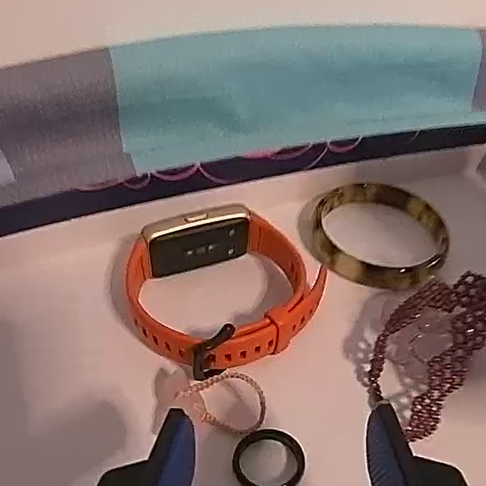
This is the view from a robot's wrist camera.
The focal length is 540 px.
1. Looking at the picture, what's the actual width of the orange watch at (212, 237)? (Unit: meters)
0.067
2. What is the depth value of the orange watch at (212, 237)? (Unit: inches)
8.0
